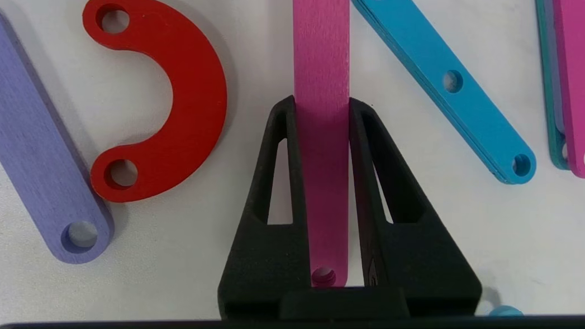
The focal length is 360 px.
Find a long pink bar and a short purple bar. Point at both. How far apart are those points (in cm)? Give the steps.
Long pink bar: pixel (322, 32), depth ≈ 11.6 cm
Short purple bar: pixel (21, 128), depth ≈ 11.2 cm
Gap across the image ≈ 9.9 cm
Depth gap = 11.6 - 11.2 = 0.4 cm
Straight-line distance = √(gap across the image² + depth gap²) = √(9.9² + 0.4²) = 9.9 cm
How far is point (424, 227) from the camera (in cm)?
7.7
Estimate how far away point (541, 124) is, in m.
0.174
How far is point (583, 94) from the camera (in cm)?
16.9
